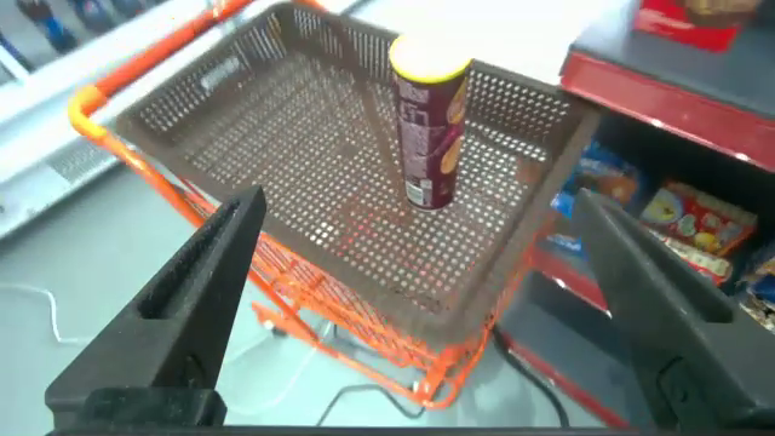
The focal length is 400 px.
Query: How wide is the chip can, for grasping purposes?
Result: ~64 mm
Query: Give me the range from the camera to the chip can.
Result: ~360 mm
